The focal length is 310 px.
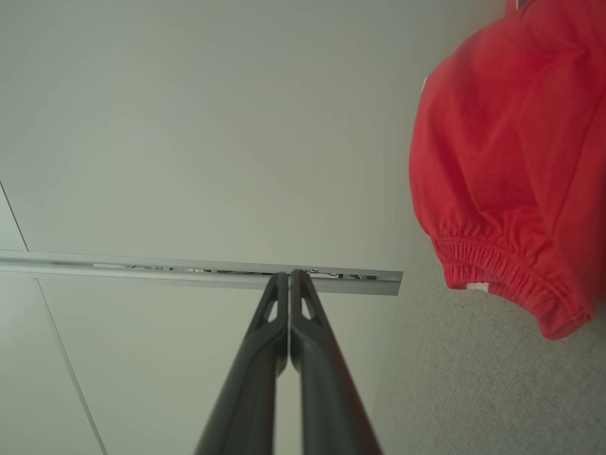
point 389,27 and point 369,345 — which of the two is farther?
point 369,345

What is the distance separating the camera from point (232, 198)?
2.379ft

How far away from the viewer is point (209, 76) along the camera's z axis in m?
0.632

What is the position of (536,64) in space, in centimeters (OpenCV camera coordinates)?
(12.0, -8.4, 16.9)

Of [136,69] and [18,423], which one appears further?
[18,423]

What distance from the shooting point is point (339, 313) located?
2.754ft

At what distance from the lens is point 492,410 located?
22.0 cm

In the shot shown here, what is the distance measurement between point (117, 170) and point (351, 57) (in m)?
0.554

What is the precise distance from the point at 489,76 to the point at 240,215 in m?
0.612

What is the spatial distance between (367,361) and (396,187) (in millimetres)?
516

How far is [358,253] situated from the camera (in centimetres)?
78.3

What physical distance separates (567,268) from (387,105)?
59.0 cm

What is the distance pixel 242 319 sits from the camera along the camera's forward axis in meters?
0.840

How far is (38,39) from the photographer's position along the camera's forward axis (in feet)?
1.959

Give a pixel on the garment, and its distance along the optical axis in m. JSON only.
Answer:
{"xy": [540, 157], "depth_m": 0.148}

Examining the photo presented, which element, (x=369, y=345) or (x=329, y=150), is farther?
(x=369, y=345)

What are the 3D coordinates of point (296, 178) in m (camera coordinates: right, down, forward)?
(-0.016, -0.109, 0.710)

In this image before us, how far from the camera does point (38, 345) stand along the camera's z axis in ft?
2.941
